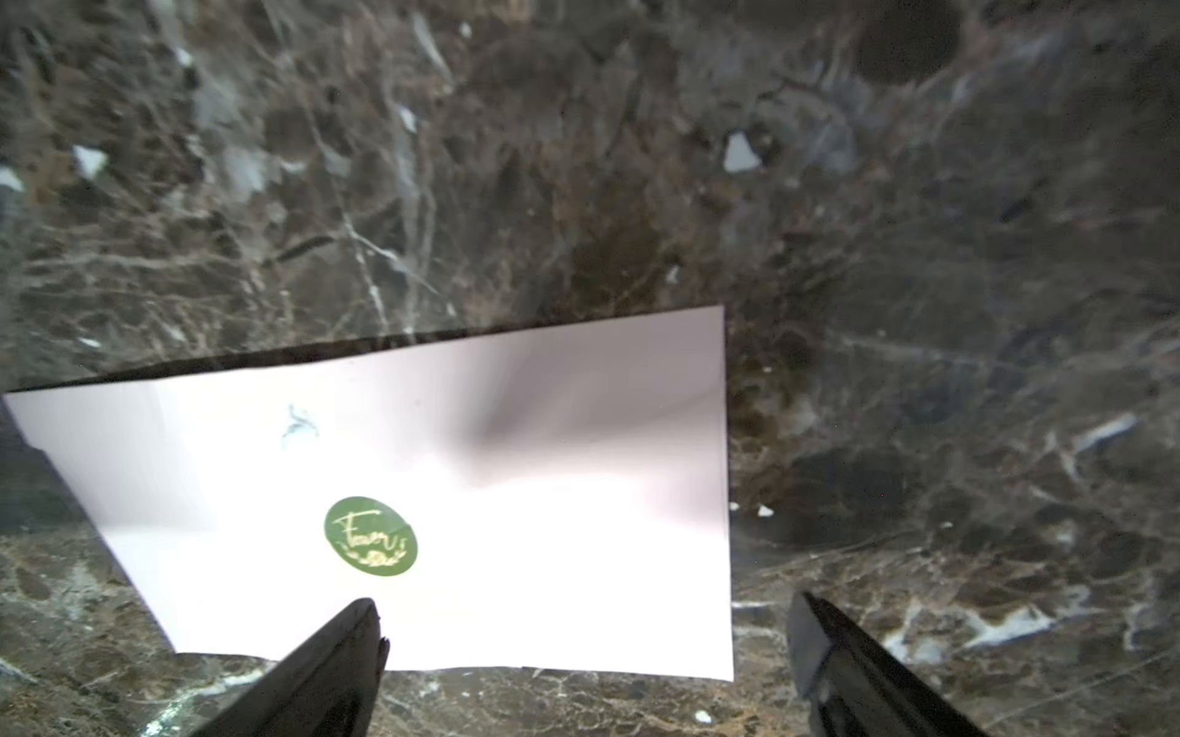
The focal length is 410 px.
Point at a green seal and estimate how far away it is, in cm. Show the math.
Pixel: (366, 530)
Endpoints: (328, 510), (413, 563)
Size in pixels = √((413 - 328)² + (563 - 510)²) = 100 px
Physical size ≈ 3.1 cm
Depth = focal length × physical size / size in pixels = 410 × 3.1 / 100 = 12.7 cm
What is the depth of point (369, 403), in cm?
11.5
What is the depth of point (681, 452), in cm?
10.6
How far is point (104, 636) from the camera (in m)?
0.181
